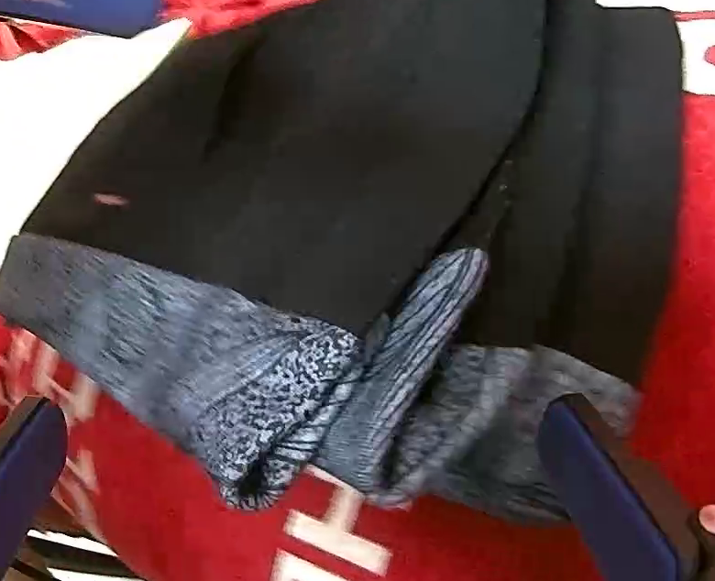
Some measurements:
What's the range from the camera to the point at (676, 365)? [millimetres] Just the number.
145

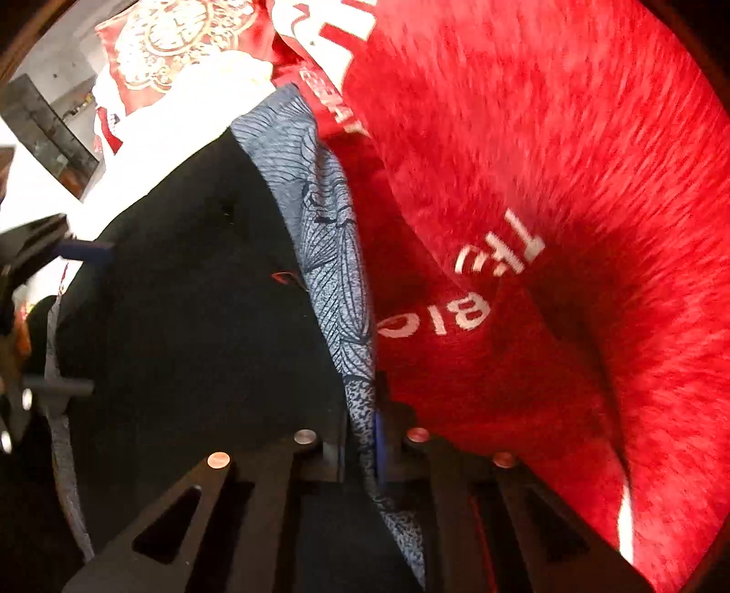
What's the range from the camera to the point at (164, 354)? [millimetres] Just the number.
136

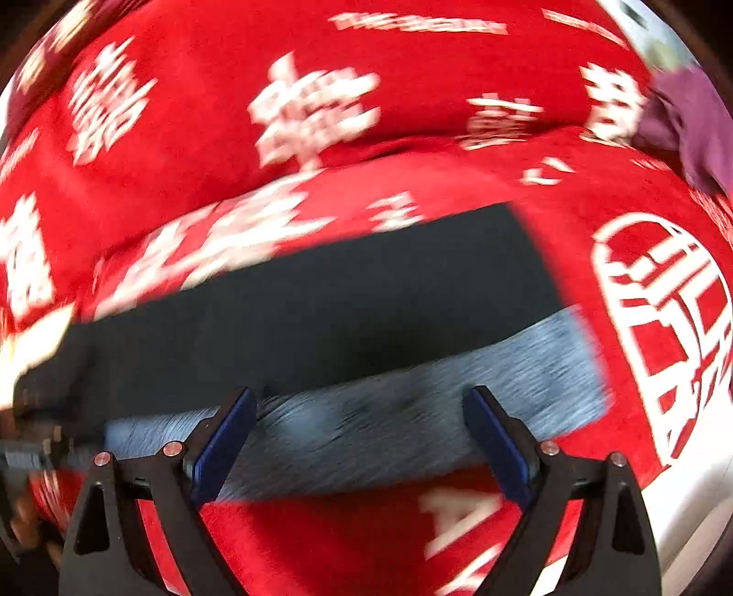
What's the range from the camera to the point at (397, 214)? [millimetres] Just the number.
249

